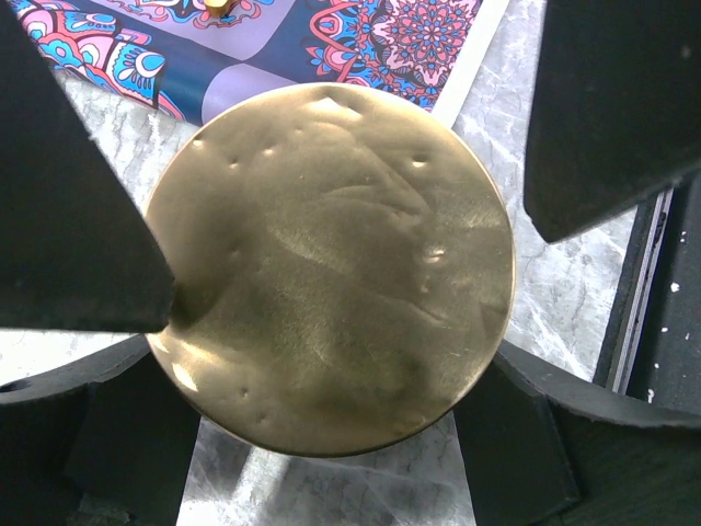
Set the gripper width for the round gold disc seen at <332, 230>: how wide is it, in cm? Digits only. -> 7.0
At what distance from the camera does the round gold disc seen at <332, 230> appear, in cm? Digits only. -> 8.9
